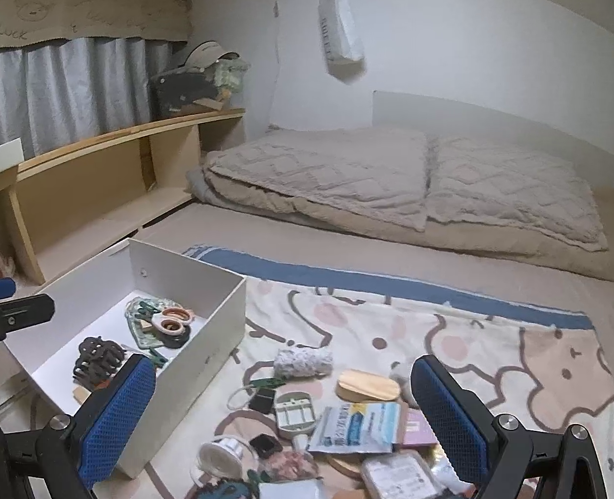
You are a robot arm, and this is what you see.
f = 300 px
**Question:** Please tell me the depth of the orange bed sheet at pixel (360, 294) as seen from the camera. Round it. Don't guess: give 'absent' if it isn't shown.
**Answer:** absent

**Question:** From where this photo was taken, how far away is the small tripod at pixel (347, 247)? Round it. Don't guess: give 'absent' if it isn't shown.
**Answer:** absent

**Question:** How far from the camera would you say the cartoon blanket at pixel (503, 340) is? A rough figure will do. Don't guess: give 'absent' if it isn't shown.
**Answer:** 420 mm

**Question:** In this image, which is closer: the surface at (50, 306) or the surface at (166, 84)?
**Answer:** The surface at (50, 306)

